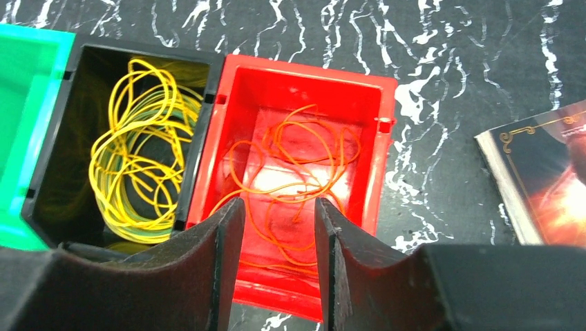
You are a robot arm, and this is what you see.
**Is the part of the black bin near (x=62, y=138) lost if only the left half of the frame is kept?**
No

**Left or right: which direction should I push the black bin near (x=62, y=138) to close its gap with the photo's centre line?**
Right

